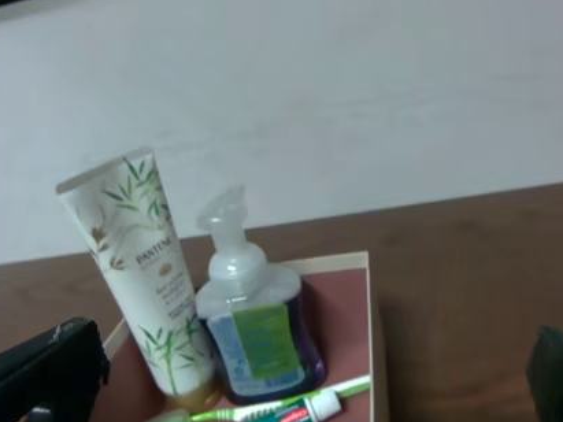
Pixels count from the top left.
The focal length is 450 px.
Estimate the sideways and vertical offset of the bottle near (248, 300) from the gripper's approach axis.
Left 4.3 centimeters and down 12.0 centimeters.

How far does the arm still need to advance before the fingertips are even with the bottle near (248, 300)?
17.6 centimeters.

